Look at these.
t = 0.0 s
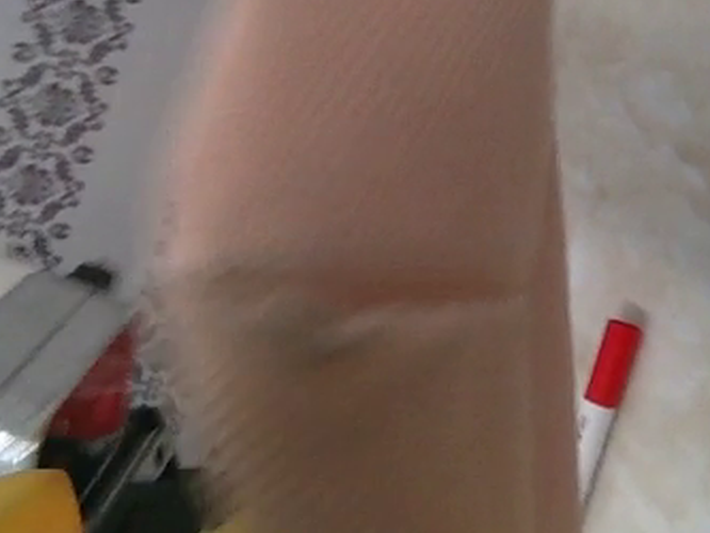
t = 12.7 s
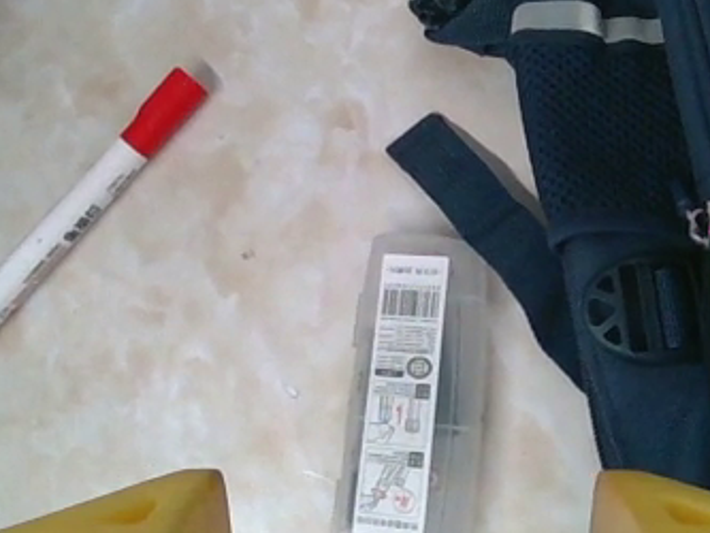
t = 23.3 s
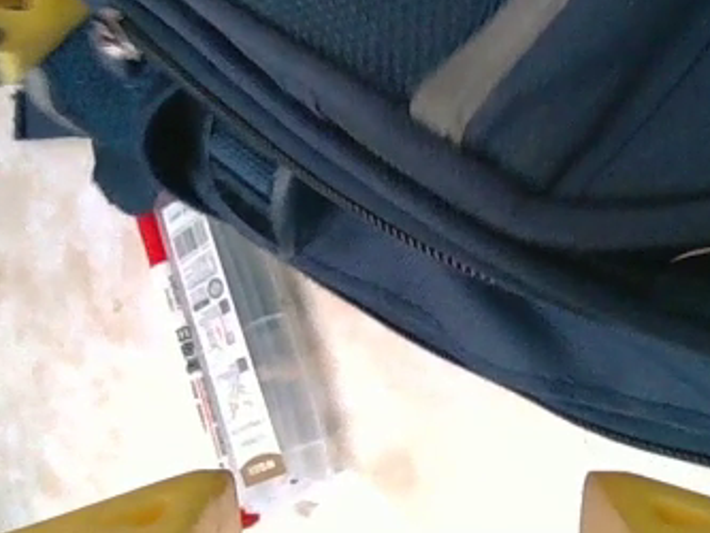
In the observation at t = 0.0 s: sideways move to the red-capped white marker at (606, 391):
right: 9 cm
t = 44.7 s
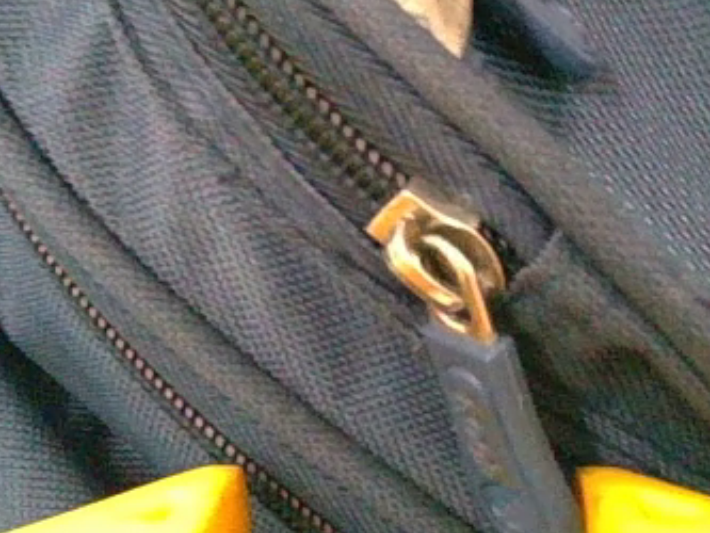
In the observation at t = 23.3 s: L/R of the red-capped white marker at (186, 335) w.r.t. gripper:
left
